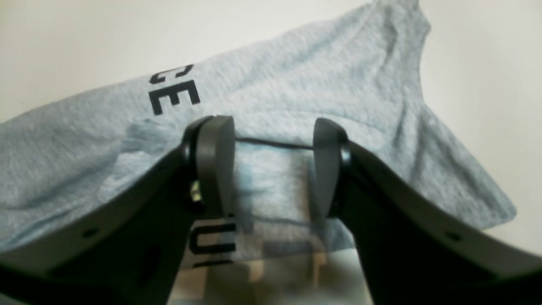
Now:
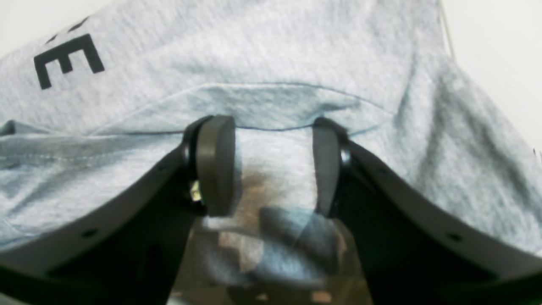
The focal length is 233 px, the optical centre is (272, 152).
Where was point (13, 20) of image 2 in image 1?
[95, 66]
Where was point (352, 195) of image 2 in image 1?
on the gripper
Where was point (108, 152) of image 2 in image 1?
hidden
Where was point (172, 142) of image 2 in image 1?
hidden
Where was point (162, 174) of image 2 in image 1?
on the gripper
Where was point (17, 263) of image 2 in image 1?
on the gripper
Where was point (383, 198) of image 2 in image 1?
on the gripper
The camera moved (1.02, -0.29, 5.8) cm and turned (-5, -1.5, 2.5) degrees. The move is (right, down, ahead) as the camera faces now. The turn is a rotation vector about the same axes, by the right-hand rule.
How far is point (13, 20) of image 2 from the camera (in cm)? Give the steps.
In image 1: (95, 66)
Lens distortion: too large to triangulate
Depth: about 14.6 cm
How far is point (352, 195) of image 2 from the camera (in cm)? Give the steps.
In image 1: it moves with the camera, so can't triangulate
Depth: about 8.5 cm
